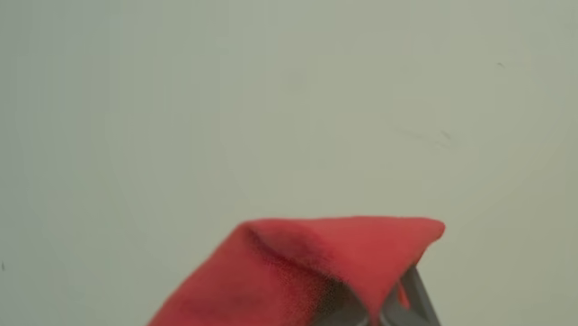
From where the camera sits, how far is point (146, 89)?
19.83 inches

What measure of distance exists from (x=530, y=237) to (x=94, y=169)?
0.493 metres

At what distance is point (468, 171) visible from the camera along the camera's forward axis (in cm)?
47.7

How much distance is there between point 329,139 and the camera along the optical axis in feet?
1.591

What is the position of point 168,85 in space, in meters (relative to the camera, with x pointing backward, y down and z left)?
(-0.501, -0.077, 0.120)

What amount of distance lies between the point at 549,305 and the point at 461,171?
0.208m

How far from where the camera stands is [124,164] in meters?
0.508

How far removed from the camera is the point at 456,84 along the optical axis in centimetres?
49.1

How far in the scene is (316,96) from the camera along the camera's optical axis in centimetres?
49.2

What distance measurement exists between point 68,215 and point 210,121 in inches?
7.33

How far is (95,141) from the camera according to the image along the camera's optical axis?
50.9 cm

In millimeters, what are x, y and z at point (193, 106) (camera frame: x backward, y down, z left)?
(-500, -56, 96)

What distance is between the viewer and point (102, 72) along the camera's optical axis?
508 millimetres

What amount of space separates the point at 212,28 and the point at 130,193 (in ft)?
0.633

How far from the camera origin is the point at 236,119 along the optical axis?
496 mm

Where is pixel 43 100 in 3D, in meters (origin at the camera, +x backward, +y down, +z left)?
(-0.514, -0.059, 0.244)

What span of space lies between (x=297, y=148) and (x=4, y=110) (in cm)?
29.8

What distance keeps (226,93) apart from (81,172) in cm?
17.3
